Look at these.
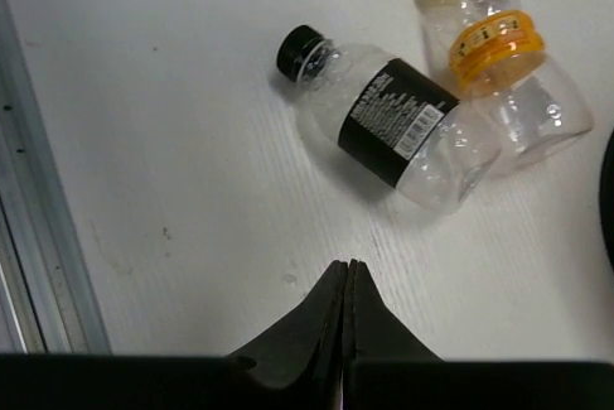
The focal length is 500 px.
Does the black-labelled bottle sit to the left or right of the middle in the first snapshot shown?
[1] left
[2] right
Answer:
2
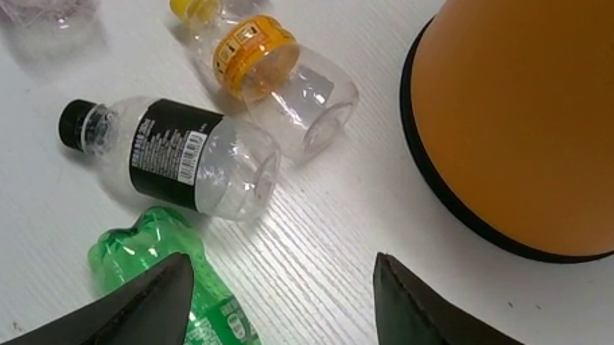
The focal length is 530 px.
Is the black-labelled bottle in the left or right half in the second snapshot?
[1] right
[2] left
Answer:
2
